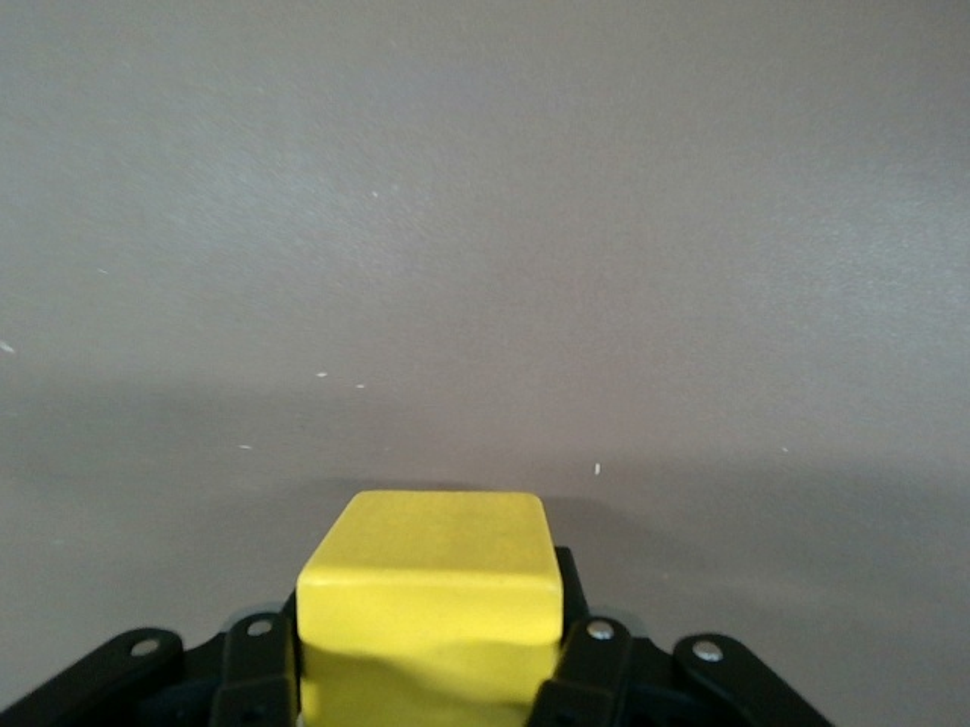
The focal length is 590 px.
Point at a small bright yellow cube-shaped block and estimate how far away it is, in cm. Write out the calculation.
Pixel: (429, 591)
Opposite edges: (297, 608), (561, 608)
Size in pixels = 561 - 297 = 264 px
Actual size ≈ 5.0 cm
Depth = focal length × actual size / size in pixels = 590 × 5.0 / 264 = 11.2 cm
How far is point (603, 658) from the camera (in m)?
0.11
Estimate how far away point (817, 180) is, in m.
0.17
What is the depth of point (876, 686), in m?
0.17
